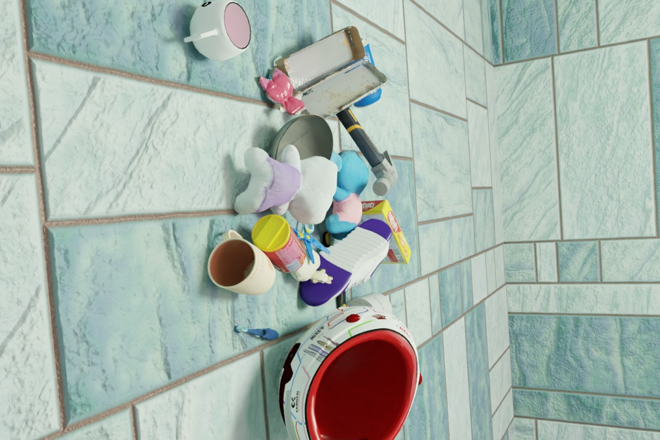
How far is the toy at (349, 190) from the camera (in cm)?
127.0
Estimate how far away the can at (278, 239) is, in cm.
104.8
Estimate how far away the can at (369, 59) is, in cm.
139.7
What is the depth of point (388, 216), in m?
1.431
